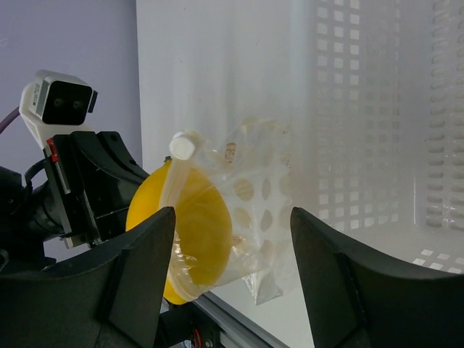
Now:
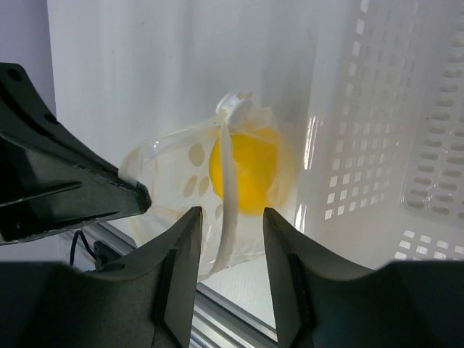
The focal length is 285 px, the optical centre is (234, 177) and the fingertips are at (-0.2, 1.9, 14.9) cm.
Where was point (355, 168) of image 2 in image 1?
[348, 188]
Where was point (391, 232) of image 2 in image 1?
[408, 251]
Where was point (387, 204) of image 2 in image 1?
[403, 225]
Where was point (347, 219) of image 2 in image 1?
[356, 236]
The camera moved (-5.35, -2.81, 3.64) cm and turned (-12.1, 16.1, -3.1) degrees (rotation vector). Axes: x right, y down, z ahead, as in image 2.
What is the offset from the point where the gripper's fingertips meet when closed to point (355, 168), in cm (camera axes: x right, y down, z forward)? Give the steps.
Same point in image 1: (348, 188)
Lens distortion: small
Without the rotation = (348, 188) rotated by (12.1, -16.1, 3.1) degrees = (264, 132)
Parallax in x = 264 − 355 = -91 px
Pixels from centre = 264 − 234 = 30 px
Depth = (focal length × move right − pixels from centre × move ahead) / parallax = (285 × (-5.35) − 30 × 3.64) / (-91) = (-1524.75 − 109.2) / (-91) = -1633.95 / (-91) = 18.0 cm
Right of the camera = (x − centre x) × depth / focal length = (355 − 234) × 18.0 / 285 = 7.6 cm
Down from the camera = (y − centre y) × depth / focal length = (168 − 177) × 18.0 / 285 = -0.6 cm
From the fingertips = (right, down, depth) − fingertips = (7.6, -0.6, 18.0) − (-0.2, 1.9, 14.9) = (7.8, -2.5, 3.1) cm
Is that point where the fingertips would close? no
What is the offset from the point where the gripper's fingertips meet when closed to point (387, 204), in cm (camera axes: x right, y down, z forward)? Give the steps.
Same point in image 1: (403, 225)
Lens distortion: small
Without the rotation = (403, 225) rotated by (12.1, -16.1, 3.1) degrees = (305, 168)
Parallax in x = 305 − 387 = -82 px
Pixels from centre = 305 − 234 = 71 px
Depth = (focal length × move right − pixels from centre × move ahead) / parallax = (285 × (-5.35) − 71 × 3.64) / (-82) = (-1524.75 − 258.44) / (-82) = -1783.19 / (-82) = 21.7 cm
Right of the camera = (x − centre x) × depth / focal length = (387 − 234) × 21.7 / 285 = 11.6 cm
Down from the camera = (y − centre y) × depth / focal length = (204 − 177) × 21.7 / 285 = 2.1 cm
From the fingertips = (right, down, depth) − fingertips = (11.6, 2.1, 21.7) − (-0.2, 1.9, 14.9) = (11.8, 0.2, 6.8) cm
Is that point where the fingertips would close? no
